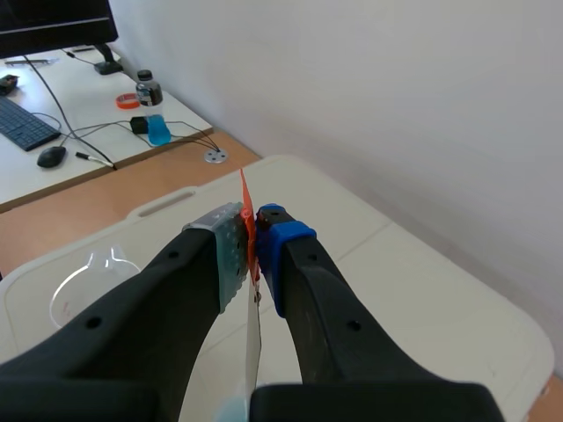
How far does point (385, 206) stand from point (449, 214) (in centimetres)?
14.7

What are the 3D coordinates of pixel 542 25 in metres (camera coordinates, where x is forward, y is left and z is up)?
(0.425, -0.320, 0.230)

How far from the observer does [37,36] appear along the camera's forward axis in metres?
1.132

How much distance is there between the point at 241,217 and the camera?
0.120m

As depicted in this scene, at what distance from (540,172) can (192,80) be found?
1057 mm

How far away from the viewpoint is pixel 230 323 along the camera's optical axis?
0.435m

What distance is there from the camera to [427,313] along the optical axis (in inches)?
17.93

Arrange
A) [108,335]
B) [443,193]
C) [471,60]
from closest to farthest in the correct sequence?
[108,335], [471,60], [443,193]

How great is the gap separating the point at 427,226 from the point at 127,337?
2.326ft

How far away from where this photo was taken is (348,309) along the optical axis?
70 mm

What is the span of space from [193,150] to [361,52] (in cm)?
62.8

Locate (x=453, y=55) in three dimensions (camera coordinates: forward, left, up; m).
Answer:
(0.518, -0.254, 0.233)

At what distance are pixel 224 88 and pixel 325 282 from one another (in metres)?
1.062

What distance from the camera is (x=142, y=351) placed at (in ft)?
0.228

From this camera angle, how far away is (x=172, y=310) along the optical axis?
0.081m

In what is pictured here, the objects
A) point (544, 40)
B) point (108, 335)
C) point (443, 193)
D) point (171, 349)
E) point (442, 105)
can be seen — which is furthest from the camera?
point (443, 193)

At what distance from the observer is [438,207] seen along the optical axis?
0.660 meters

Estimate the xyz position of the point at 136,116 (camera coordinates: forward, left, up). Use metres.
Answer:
(1.111, 0.487, 0.301)

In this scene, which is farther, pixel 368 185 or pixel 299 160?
pixel 368 185

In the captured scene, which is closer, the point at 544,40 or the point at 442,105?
the point at 544,40

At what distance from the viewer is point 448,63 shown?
528 millimetres

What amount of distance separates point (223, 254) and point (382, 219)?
506 mm

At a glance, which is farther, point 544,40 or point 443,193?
point 443,193
